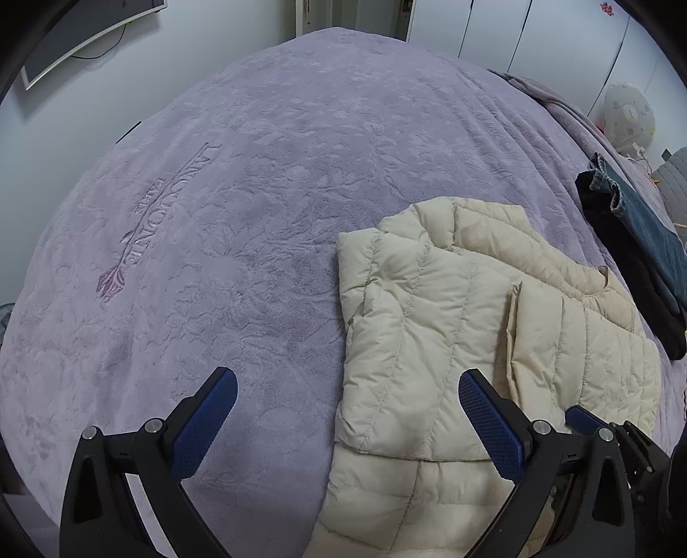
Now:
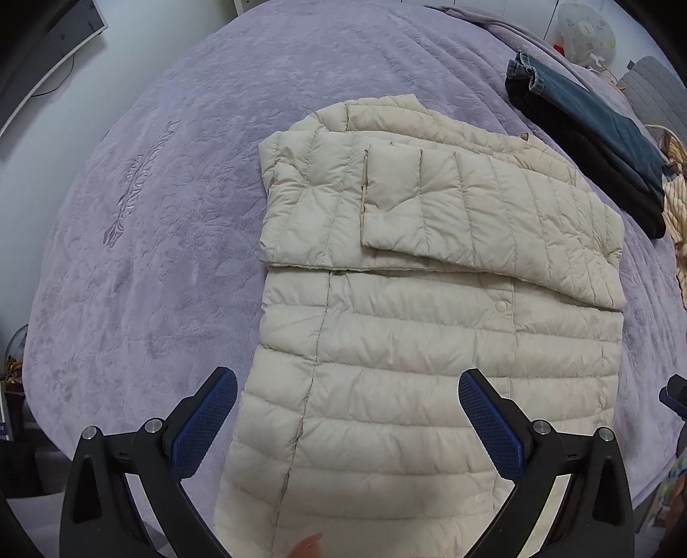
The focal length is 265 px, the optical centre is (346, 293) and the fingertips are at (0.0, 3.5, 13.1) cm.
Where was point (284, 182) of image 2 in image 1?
[379, 315]
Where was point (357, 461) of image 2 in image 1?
out of view
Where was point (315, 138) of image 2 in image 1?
[426, 258]
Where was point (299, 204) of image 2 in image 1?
[400, 361]
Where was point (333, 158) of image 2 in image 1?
[448, 295]
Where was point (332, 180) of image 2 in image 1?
[443, 328]
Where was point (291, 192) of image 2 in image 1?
[390, 339]
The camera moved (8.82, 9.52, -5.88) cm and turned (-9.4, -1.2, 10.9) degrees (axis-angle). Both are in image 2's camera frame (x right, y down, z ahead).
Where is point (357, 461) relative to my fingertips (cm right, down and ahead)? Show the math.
In image 1: out of view, so can't triangulate
Depth by eye ≈ 17.9 cm
Right of the camera ≈ 0.9 cm
Down from the camera ≈ 13.4 cm
Offset = (right, down, depth) − fingertips = (0.9, 13.4, 17.9) − (0.0, 3.5, 13.1) = (0.9, 9.9, 4.8) cm
Between the fingers? no
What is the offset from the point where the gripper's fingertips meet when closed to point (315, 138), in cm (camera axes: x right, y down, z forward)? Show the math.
In image 1: (426, 258)
Lens distortion: large, but it mostly cancels out here
Corrected for the turn = (426, 258) rotated by (9.4, 1.2, -10.9) degrees = (423, 196)
Disparity in x = 423 − 315 = 108 px
Pixels from centre = 423 − 346 = 77 px
Depth = (focal length × move right − pixels from centre × move ahead) ÷ disparity = (265 × 8.82 − 77 × (-5.88)) ÷ 108 = (2337.3 − (-452.76)) ÷ 108 = 2790.06 ÷ 108 = 25.8 cm
Right of the camera ≈ -3.4 cm
Down from the camera ≈ -17.2 cm
Offset = (right, down, depth) − fingertips = (-3.4, -17.2, 25.8) − (0.0, 3.5, 13.1) = (-3.4, -20.7, 12.7) cm
Between the fingers? no
